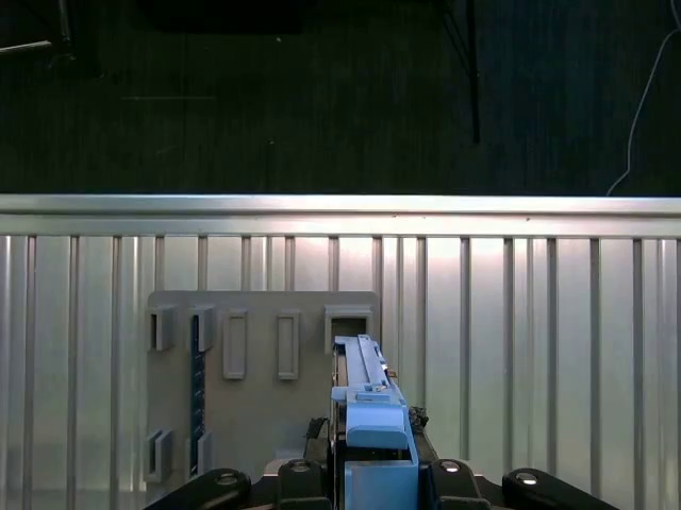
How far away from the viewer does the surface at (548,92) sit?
approximately 119.5 cm

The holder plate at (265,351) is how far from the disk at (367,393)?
approximately 22.8 cm

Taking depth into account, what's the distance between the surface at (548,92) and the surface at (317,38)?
approximately 67.6 cm

